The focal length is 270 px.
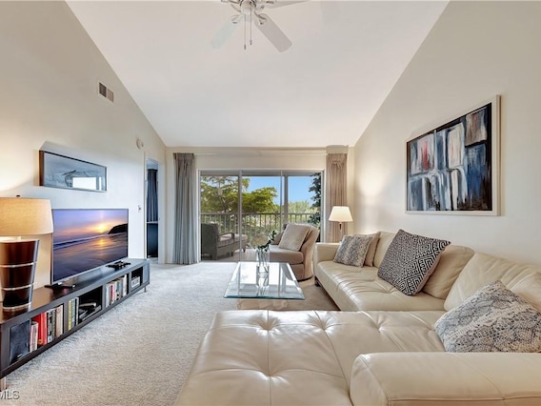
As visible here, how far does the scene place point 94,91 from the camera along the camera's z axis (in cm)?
295

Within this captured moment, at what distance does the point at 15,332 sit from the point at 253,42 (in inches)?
127

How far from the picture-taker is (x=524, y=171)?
6.05ft

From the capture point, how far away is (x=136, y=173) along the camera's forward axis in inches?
155

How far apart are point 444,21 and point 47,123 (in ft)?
12.5

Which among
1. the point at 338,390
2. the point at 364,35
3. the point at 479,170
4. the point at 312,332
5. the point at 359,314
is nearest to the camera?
the point at 338,390

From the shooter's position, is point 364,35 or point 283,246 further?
point 283,246

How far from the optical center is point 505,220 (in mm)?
2001

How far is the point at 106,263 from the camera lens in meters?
2.86

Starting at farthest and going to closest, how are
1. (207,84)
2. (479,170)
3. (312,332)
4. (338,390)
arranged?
(207,84)
(479,170)
(312,332)
(338,390)

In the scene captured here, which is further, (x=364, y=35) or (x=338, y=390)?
(x=364, y=35)

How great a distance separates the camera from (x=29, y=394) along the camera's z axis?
1505 millimetres

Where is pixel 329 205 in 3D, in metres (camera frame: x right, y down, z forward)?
(1.10, 0.05, 5.12)

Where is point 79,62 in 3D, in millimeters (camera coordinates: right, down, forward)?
(-2018, -1481, 2708)

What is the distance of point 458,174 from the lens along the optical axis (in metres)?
2.41

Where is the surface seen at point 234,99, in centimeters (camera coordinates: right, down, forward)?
(-52, -149, 381)

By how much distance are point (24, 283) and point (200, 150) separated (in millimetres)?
3675

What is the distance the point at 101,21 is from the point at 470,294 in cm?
397

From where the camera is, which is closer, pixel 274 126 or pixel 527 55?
pixel 527 55

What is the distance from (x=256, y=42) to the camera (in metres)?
2.91

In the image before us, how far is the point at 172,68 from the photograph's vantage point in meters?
3.23

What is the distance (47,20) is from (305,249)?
392cm

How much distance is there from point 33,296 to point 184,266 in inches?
112
